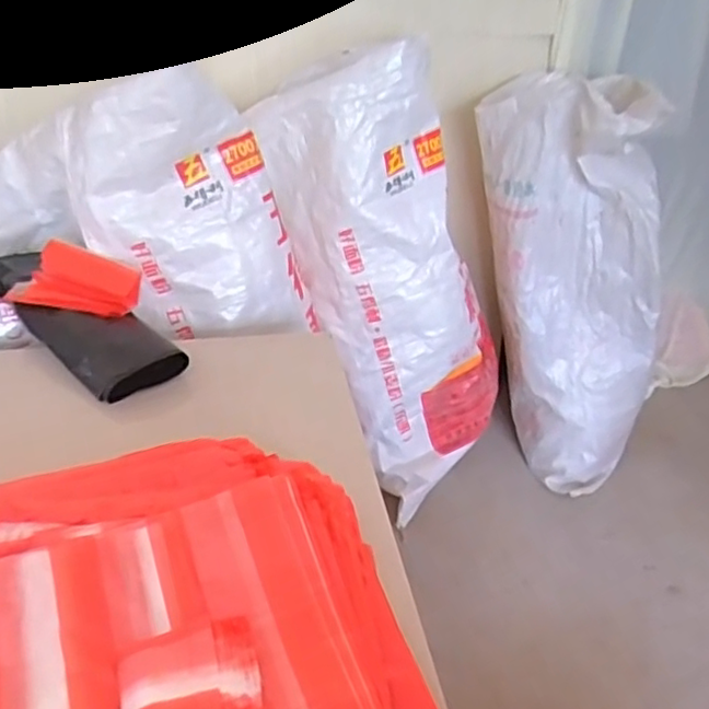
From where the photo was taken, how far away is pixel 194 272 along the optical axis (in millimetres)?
883

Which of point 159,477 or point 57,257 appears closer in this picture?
point 159,477

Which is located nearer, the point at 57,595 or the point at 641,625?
the point at 57,595

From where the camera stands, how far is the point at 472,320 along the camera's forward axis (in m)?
1.15

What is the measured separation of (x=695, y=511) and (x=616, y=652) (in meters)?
0.37

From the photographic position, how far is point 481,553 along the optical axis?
1.15 m

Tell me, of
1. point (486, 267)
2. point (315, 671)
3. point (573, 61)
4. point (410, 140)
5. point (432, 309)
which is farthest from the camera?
point (486, 267)

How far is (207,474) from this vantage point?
1.944 ft

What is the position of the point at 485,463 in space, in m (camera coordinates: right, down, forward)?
(0.242, 0.201, 1.269)

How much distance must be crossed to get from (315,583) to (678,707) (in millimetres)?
721

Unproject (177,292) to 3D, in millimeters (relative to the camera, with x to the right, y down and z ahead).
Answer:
(-228, -80, 886)

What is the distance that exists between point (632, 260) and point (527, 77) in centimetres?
36.4

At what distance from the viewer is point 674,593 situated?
3.523ft

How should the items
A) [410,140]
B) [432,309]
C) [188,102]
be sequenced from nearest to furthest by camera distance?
[188,102]
[410,140]
[432,309]

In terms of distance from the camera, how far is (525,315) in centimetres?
115.1

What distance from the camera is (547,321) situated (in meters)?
1.15

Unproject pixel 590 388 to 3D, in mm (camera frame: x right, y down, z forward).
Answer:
(408, 60, 1189)

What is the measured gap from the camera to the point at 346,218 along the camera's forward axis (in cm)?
96.8

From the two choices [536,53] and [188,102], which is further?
[536,53]

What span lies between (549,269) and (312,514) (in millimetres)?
733

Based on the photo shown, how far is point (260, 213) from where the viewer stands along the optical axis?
0.90m

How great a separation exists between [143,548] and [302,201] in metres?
0.63

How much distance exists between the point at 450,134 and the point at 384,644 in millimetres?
942
